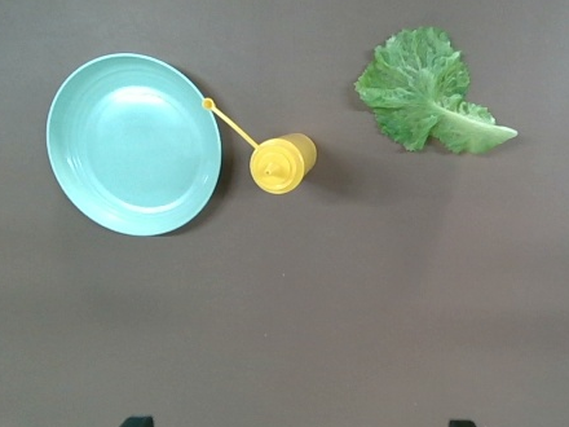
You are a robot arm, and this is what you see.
Point to the limp lettuce, then give the depth in inches. Answer in JSON.

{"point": [426, 91], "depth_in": 21}

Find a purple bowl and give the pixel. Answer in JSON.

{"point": null}

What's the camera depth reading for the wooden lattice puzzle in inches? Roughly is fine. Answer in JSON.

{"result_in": null}

What's the z-distance of point column 206, row 276 from the camera in inches? Roughly is fine. Answer in JSON.

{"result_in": 25}

what is distance between point column 39, row 344 and point column 472, row 400
Report lengths in inches. Roughly is fine. Answer in JSON.

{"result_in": 22}

